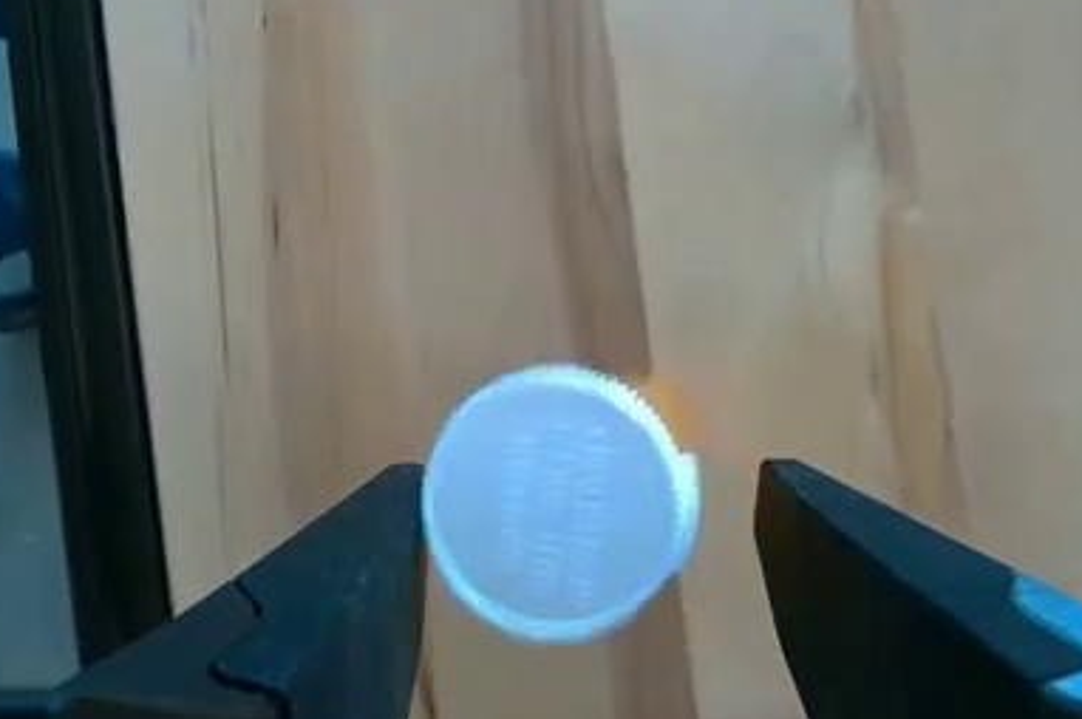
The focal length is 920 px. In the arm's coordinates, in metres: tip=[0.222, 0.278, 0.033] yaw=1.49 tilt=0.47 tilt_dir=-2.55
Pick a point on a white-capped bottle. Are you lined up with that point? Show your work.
White-capped bottle: at (559, 505)
Going straight down, the gripper lands at: (608, 495)
Error right in the picture ≈ 0.000 m
Error up in the picture ≈ 0.003 m
Picture right, in the arm's axes = (cos(yaw), sin(yaw)) = (cos(1.49), sin(1.49)) = (0.081, 0.997)
Picture up, in the arm's axes = (-sin(yaw), cos(yaw)) = (-0.997, 0.081)
Move = error right × picture right + error up × picture up = 0.000 × (0.081, 0.997) + 0.003 × (-0.997, 0.081) = (-0.003, 0.000) m
Target = tip + move = (0.222, 0.278) + (-0.003, 0.000) = (0.219, 0.278) m
Distance to move = √((-0.003)² + 0.000²) = 0.003 m
Lined up (within 0.02 m)? 0.003 < 0.02, so yes
